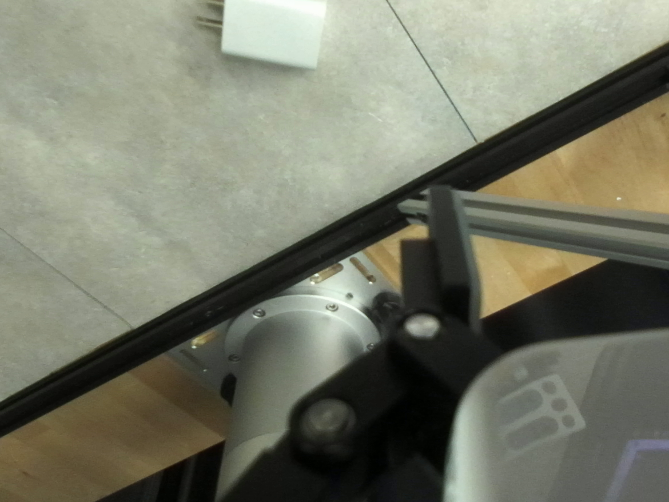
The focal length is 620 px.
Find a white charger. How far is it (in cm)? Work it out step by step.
Location: (273, 16)
Endpoints: (222, 14), (321, 31)
Size in the image = sqrt((321 - 222)**2 + (31 - 14)**2) = 100 px
Actual size ~ 5.1 cm
Distance = focal length * actual size / size in the image = 620 * 5.1 / 100 = 31.6 cm
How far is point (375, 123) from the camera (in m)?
0.391
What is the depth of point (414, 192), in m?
0.413
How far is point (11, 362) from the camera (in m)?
0.488
